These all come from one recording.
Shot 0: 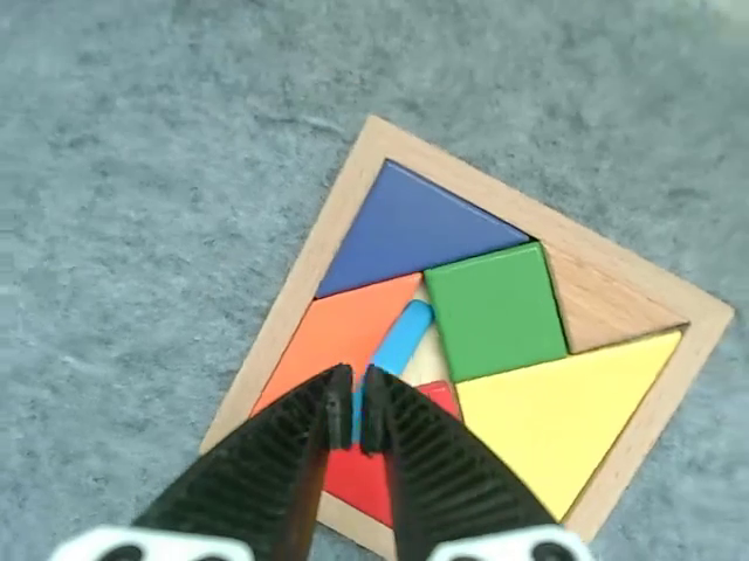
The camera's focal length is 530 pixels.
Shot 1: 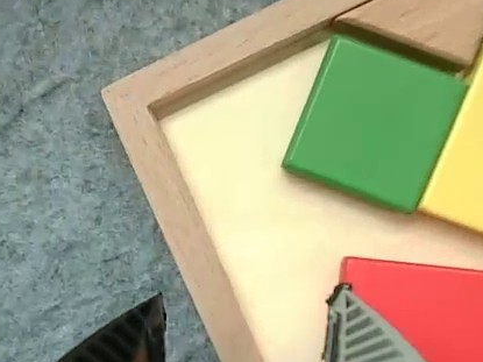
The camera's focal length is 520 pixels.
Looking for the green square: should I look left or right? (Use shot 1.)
right
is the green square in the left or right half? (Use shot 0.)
right
